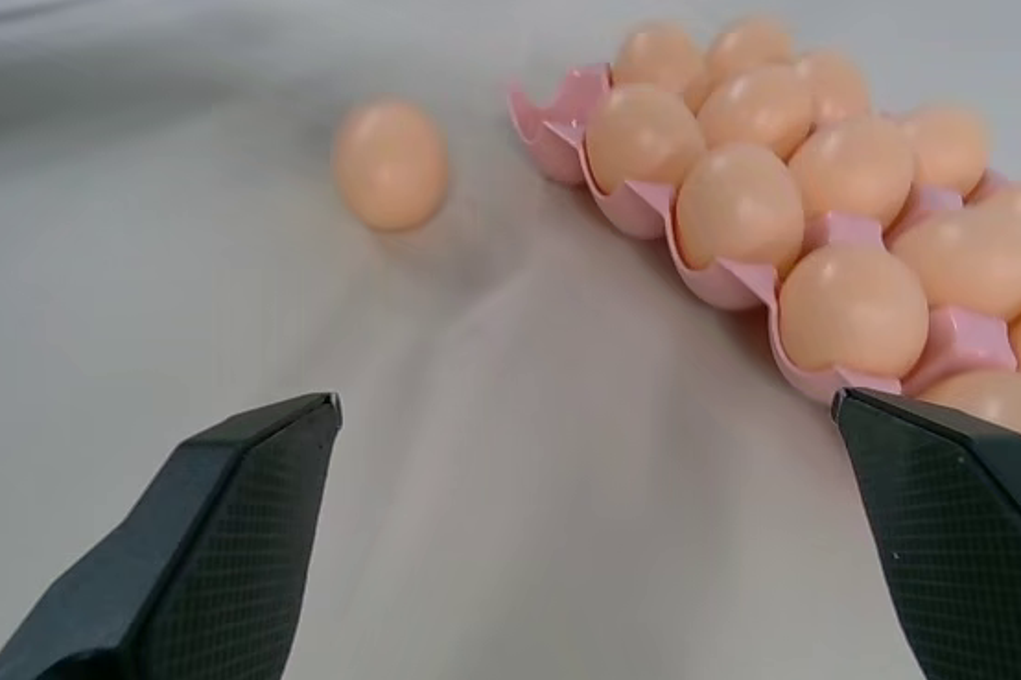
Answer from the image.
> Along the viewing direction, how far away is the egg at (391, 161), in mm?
Around 231 millimetres.
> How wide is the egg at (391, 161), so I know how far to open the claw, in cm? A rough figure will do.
Around 4 centimetres.
